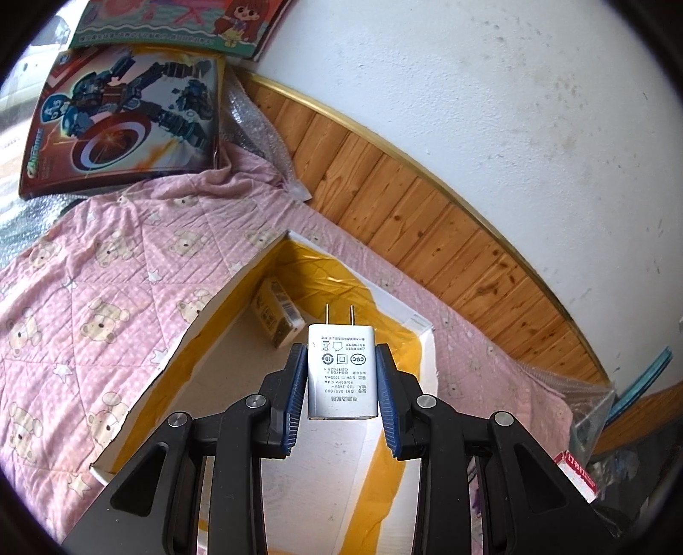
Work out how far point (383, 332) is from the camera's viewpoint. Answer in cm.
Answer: Approx. 35.2 cm.
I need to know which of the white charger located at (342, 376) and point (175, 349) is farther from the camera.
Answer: Point (175, 349).
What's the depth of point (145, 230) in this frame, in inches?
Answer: Approx. 12.7 in.
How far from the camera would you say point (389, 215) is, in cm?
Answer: Approx. 59.3 cm.
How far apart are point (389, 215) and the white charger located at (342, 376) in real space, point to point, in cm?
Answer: Approx. 53.8 cm.
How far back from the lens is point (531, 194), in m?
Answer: Approx. 0.453 m.
